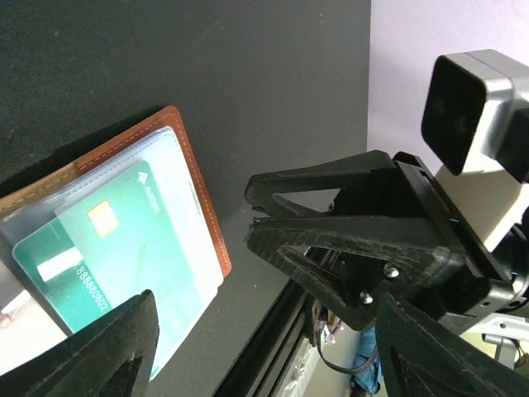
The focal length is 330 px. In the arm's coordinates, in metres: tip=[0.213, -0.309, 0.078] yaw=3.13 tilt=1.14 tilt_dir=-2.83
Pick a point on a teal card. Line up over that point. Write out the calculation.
Teal card: pixel (112, 247)
Where the gripper would land: (117, 275)
Error right in the picture ≈ -0.001 m
Error up in the picture ≈ 0.011 m
Picture right, in the arm's axes = (cos(yaw), sin(yaw)) = (cos(3.13), sin(3.13)) = (-1.000, 0.012)
Picture up, in the arm's axes = (-sin(yaw), cos(yaw)) = (-0.012, -1.000)
Move = error right · picture right + error up · picture up = -0.001 · (-1.000, 0.012) + 0.011 · (-0.012, -1.000) = (0.001, -0.011) m
Goal = tip + move = (0.213, -0.309) + (0.001, -0.011) = (0.214, -0.320) m
Length of the move = √(0.001² + (-0.011)²) = 0.011 m
Lined up already (within 0.02 m)? 0.011 < 0.02, so yes
